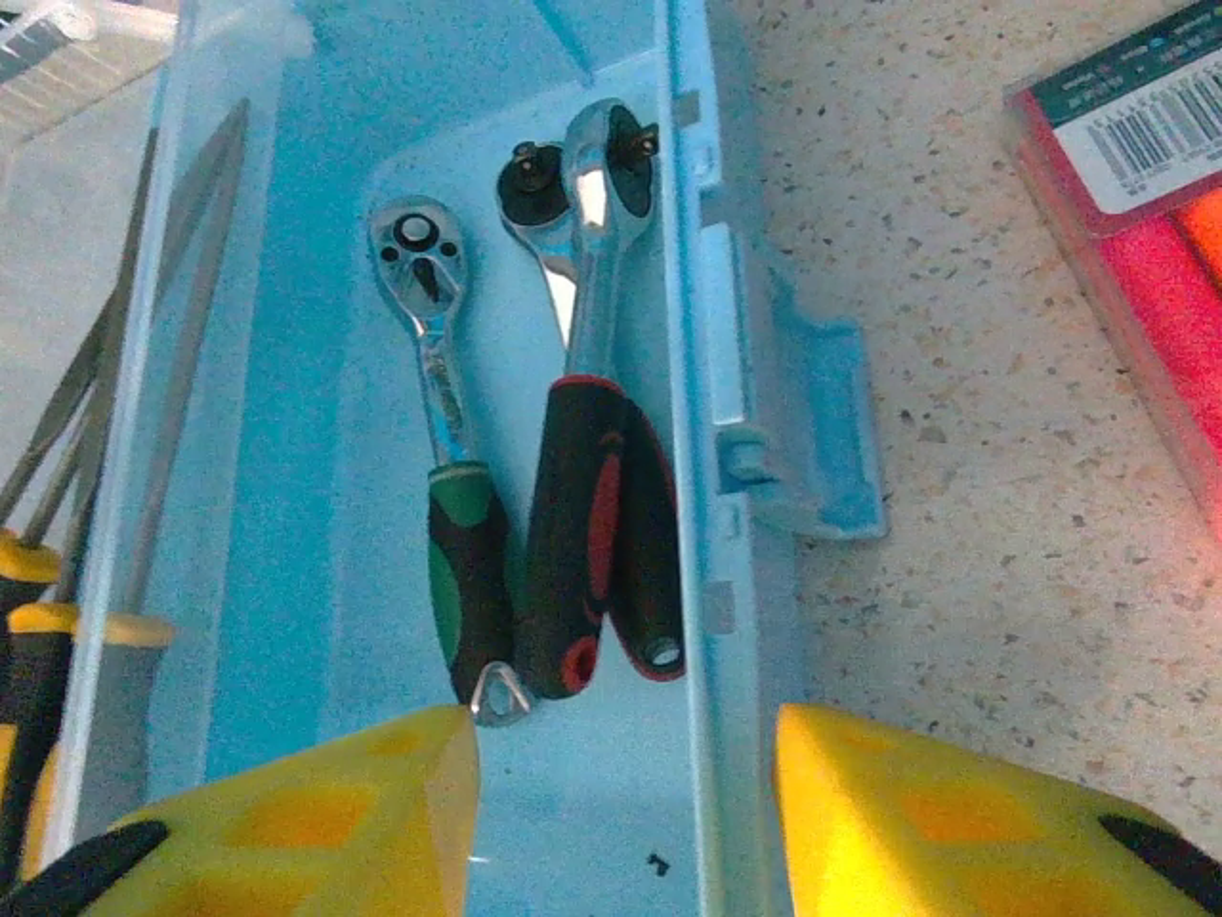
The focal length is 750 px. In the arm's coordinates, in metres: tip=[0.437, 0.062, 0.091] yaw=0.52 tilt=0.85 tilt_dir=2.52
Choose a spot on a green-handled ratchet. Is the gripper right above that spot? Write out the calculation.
Green-handled ratchet: at (464, 554)
Spot straight below the gripper: (780, 721)
Offset right in the picture ≈ -0.070 m
Offset up in the picture ≈ 0.039 m
Picture right, in the arm's axes = (cos(yaw), sin(yaw)) = (cos(0.52), sin(0.52)) = (0.868, 0.497)
Picture up, in the arm's axes = (-sin(yaw), cos(yaw)) = (-0.497, 0.868)
Move = offset right × picture right + offset up × picture up = -0.070 × (0.868, 0.497) + 0.039 × (-0.497, 0.868) = (-0.080, -0.001) m
Goal = tip + move = (0.437, 0.062) + (-0.080, -0.001) = (0.357, 0.061) m
Length of the move = √((-0.080)² + (-0.001)²) = 0.080 m
Lined up (within 0.02 m)? 0.080 ≥ 0.02, so no
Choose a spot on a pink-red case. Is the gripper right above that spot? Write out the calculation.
Pink-red case: at (1137, 211)
Spot straight below the gripper: (780, 721)
Offset right in the picture ≈ 0.078 m
Offset up in the picture ≈ 0.090 m
Picture right, in the arm's axes = (cos(yaw), sin(yaw)) = (cos(0.52), sin(0.52)) = (0.868, 0.497)
Picture up, in the arm's axes = (-sin(yaw), cos(yaw)) = (-0.497, 0.868)
Move = offset right × picture right + offset up × picture up = 0.078 × (0.868, 0.497) + 0.090 × (-0.497, 0.868) = (0.023, 0.117) m
Goal = tip + move = (0.437, 0.062) + (0.023, 0.117) = (0.460, 0.179) m
Length of the move = √(0.023² + 0.117²) = 0.119 m
Lined up (within 0.02 m)? 0.119 ≥ 0.02, so no
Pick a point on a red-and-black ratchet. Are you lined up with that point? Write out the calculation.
Red-and-black ratchet: at (592, 497)
Spot straight below the gripper: (780, 721)
Offset right in the picture ≈ -0.026 m
Offset up in the picture ≈ 0.045 m
Picture right, in the arm's axes = (cos(yaw), sin(yaw)) = (cos(0.52), sin(0.52)) = (0.868, 0.497)
Picture up, in the arm's axes = (-sin(yaw), cos(yaw)) = (-0.497, 0.868)
Move = offset right × picture right + offset up × picture up = -0.026 × (0.868, 0.497) + 0.045 × (-0.497, 0.868) = (-0.045, 0.026) m
Goal = tip + move = (0.437, 0.062) + (-0.045, 0.026) = (0.392, 0.088) m
Length of the move = √((-0.045)² + 0.026²) = 0.052 m
Lined up (within 0.02 m)? 0.052 ≥ 0.02, so no
